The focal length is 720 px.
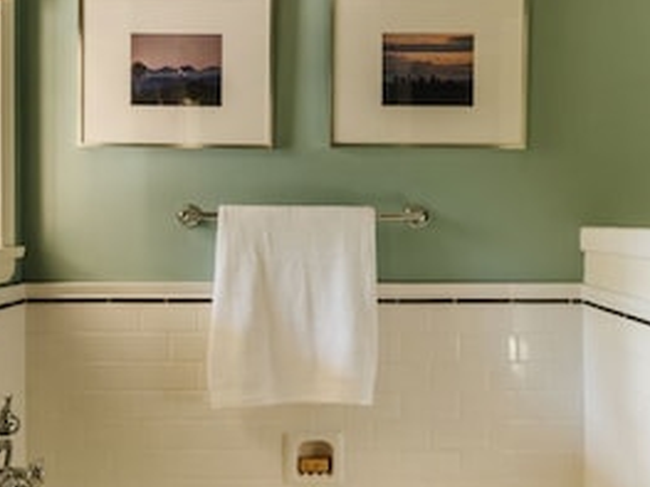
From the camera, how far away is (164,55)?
1817 millimetres

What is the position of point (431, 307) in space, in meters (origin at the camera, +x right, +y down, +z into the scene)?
(0.27, 0.16, 1.84)

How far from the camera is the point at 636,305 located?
153 cm

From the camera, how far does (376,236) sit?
1848 mm

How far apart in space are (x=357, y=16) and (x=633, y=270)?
2.95 ft

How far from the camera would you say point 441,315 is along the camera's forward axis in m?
1.84

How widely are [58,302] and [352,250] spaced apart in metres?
0.77

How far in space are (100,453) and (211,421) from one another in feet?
0.98

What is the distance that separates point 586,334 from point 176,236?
1.08 metres

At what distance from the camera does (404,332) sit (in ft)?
6.03

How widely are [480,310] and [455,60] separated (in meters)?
0.64

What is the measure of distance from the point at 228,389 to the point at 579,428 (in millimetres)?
902

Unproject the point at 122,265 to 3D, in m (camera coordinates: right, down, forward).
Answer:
(-0.52, 0.06, 1.84)

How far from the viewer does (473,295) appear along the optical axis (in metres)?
1.84

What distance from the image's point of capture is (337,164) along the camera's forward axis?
1843mm

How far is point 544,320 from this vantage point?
1845 millimetres

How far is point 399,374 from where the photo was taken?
1.84 metres

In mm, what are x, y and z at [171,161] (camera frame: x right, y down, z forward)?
(-393, -209, 1842)
